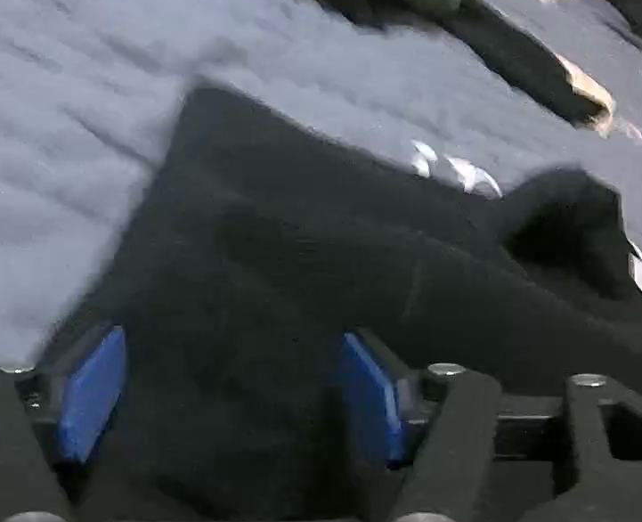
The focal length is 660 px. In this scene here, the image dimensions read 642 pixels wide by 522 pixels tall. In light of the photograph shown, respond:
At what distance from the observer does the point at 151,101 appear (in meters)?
0.293

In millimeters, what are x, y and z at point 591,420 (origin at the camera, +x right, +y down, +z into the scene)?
(40, 24, 90)

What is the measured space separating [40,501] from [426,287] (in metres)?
0.151

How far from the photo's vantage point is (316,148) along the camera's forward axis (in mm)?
247

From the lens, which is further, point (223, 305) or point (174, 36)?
point (174, 36)

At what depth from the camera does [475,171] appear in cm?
40.1

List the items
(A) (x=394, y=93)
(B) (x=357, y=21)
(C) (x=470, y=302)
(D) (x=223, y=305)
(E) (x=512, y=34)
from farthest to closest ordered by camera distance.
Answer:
(E) (x=512, y=34)
(B) (x=357, y=21)
(A) (x=394, y=93)
(C) (x=470, y=302)
(D) (x=223, y=305)

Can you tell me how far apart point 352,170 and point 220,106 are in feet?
0.182

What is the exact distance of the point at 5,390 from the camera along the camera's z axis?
91mm

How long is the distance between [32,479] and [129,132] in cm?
22.0

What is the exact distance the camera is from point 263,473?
0.511 feet

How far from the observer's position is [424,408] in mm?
105

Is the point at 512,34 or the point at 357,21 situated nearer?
the point at 357,21

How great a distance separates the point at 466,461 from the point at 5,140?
21.4 cm

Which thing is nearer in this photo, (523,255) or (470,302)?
(470,302)

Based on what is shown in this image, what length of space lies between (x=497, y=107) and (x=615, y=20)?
3.162 feet

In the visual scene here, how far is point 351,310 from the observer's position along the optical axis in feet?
0.618

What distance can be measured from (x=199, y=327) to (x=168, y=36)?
229mm

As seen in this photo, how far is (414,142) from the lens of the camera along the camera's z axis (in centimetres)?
38.9

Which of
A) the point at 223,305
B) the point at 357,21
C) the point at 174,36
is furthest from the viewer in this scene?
the point at 357,21

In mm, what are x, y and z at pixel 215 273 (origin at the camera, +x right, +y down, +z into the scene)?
(-28, 3, 178)

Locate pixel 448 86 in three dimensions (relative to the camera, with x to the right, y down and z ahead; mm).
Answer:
(101, -133, 502)

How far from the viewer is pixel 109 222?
228 mm
